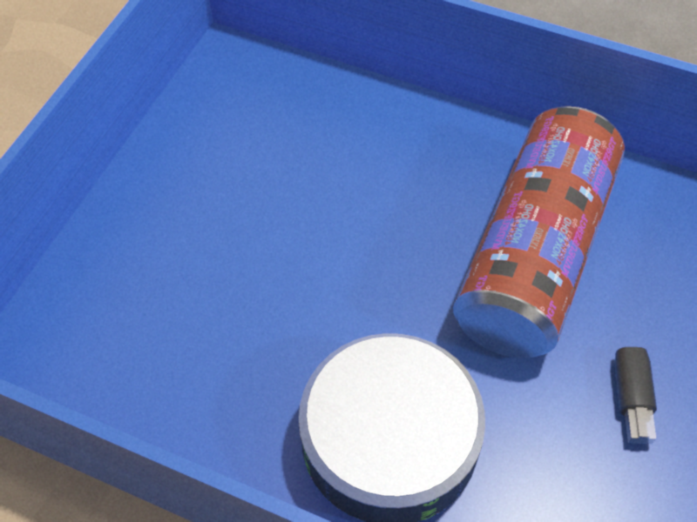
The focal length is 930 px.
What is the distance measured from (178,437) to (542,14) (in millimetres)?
644

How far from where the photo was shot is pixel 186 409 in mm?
458

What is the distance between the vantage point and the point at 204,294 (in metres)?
0.493

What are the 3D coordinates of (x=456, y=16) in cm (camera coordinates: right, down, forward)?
(6.0, -13.6, 51.6)

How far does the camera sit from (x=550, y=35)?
1.636 feet

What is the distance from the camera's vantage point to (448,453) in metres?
0.408

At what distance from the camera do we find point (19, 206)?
47.1 centimetres

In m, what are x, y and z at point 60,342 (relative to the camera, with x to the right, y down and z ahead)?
(-0.149, 0.042, 0.478)

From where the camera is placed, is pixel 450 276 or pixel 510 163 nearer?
pixel 450 276

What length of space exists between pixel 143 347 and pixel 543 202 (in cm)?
21.6

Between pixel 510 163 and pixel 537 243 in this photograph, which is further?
pixel 510 163

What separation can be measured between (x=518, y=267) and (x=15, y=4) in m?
0.394

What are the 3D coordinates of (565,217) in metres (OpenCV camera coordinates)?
(0.107, -0.021, 0.456)

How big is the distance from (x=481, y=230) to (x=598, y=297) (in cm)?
7.3

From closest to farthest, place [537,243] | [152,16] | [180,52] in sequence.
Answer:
1. [537,243]
2. [152,16]
3. [180,52]

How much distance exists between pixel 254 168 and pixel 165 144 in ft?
0.186

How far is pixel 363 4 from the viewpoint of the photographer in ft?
1.762

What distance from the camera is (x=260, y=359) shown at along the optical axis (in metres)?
0.472

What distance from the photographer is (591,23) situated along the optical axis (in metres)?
0.913

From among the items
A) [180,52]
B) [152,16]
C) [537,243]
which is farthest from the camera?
[180,52]

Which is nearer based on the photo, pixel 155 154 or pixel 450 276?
pixel 450 276

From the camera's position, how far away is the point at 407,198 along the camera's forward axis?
20.72 inches

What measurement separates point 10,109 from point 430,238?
10.70 inches
